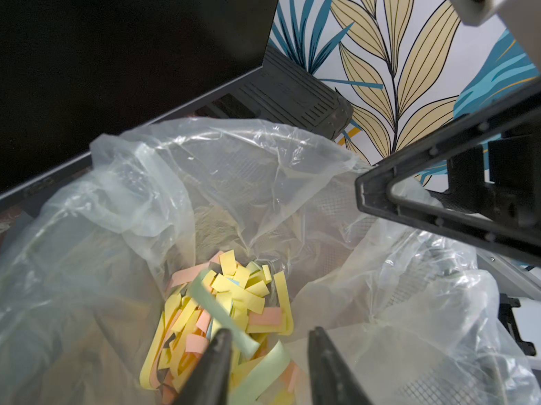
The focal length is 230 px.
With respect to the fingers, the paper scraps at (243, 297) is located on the left.
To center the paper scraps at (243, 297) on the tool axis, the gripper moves 3.4 centimetres to the left and 14.9 centimetres down.
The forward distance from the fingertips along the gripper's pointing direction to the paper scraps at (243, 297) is 15.8 centimetres.
